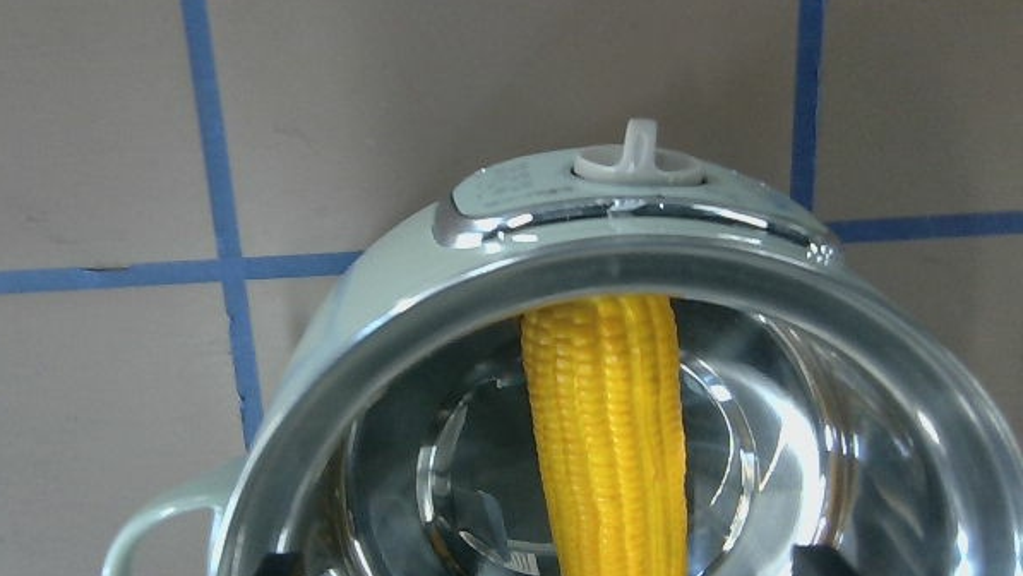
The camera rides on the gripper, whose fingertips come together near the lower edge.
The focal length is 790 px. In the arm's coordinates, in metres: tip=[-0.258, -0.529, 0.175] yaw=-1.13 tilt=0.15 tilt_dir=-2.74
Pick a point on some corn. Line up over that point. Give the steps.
Corn: at (602, 357)
Going straight down, the gripper lands at: (519, 385)
Offset right in the picture ≈ 0.023 m
Offset up in the picture ≈ 0.016 m
Picture right, in the arm's axes = (cos(yaw), sin(yaw)) = (cos(-1.13), sin(-1.13)) = (0.427, -0.904)
Picture up, in the arm's axes = (-sin(yaw), cos(yaw)) = (0.904, 0.427)
Move = offset right * picture right + offset up * picture up = 0.023 * (0.427, -0.904) + 0.016 * (0.904, 0.427) = (0.024, -0.014) m
Target = tip + move = (-0.258, -0.529) + (0.024, -0.014) = (-0.234, -0.543) m
Distance to move = sqrt(0.024^2 + (-0.014)^2) = 0.028 m
Already lined up (within 0.02 m)? 0.028 >= 0.02, so no
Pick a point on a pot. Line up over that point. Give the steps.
Pot: at (842, 434)
Going straight down, the gripper lands at: (519, 385)
Offset right in the picture ≈ 0.106 m
Offset up in the picture ≈ -0.020 m
Picture right, in the arm's axes = (cos(yaw), sin(yaw)) = (cos(-1.13), sin(-1.13)) = (0.427, -0.904)
Picture up, in the arm's axes = (-sin(yaw), cos(yaw)) = (0.904, 0.427)
Move = offset right * picture right + offset up * picture up = 0.106 * (0.427, -0.904) + (-0.020) * (0.904, 0.427) = (0.027, -0.104) m
Target = tip + move = (-0.258, -0.529) + (0.027, -0.104) = (-0.231, -0.633) m
Distance to move = sqrt(0.027^2 + (-0.104)^2) = 0.107 m
Already lined up (within 0.02 m)? 0.107 >= 0.02, so no
